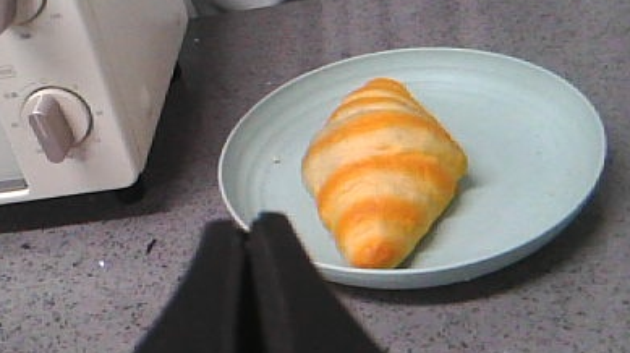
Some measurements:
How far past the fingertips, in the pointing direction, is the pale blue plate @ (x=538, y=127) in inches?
11.7 inches
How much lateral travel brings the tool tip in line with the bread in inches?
2.6 inches right
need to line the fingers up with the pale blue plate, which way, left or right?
right
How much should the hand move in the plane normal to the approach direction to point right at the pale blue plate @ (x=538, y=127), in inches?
6.4 inches right, 4.6 inches down
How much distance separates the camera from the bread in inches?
15.0 inches
